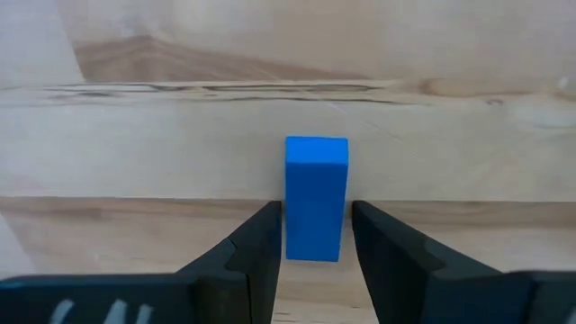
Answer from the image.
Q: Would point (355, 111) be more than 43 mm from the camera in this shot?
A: Yes.
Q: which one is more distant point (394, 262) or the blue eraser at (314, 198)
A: The blue eraser at (314, 198).
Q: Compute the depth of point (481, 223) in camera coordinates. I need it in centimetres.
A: 10.9 cm.
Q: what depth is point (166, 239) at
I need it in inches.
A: 4.8 in.
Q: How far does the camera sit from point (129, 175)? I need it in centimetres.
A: 10.8 cm.
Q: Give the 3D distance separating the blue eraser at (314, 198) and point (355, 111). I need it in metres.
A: 0.032 m.
